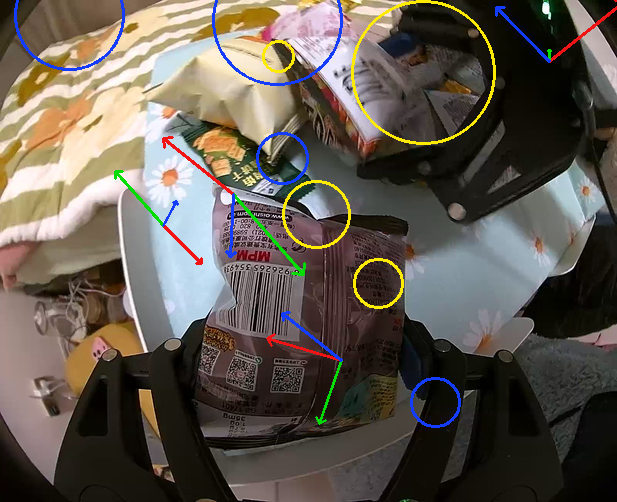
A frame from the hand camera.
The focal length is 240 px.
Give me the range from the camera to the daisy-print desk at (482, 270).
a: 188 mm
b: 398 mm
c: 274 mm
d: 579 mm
a

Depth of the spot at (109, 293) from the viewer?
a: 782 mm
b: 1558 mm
a

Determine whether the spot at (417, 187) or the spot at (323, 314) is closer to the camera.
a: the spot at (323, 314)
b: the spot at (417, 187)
a

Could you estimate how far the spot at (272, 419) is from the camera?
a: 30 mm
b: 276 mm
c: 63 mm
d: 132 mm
c

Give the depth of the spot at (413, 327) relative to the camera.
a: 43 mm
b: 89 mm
b

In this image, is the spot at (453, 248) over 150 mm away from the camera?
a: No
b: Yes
b

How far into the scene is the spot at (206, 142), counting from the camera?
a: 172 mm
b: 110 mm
a

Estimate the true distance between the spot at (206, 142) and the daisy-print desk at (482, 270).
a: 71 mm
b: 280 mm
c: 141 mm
b

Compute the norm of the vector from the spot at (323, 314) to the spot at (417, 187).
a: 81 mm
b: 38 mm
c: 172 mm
c

